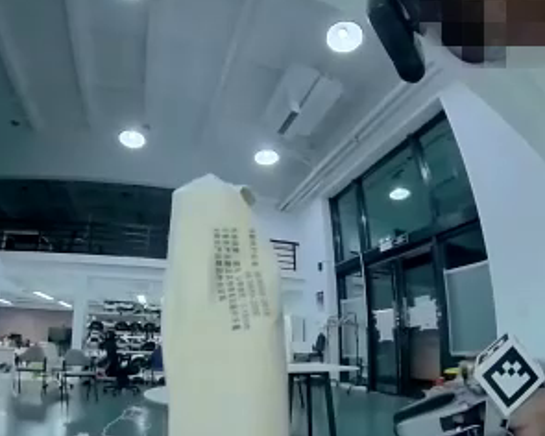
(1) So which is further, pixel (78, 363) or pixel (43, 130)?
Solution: Pixel (43, 130)
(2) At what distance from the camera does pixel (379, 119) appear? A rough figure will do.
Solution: Roughly 525cm
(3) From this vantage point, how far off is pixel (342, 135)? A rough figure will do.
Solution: Roughly 628cm
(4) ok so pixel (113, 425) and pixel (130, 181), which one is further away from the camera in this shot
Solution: Pixel (130, 181)
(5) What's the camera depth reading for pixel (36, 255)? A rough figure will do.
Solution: Roughly 477cm
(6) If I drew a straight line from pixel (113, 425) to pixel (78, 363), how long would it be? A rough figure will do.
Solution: Roughly 181cm
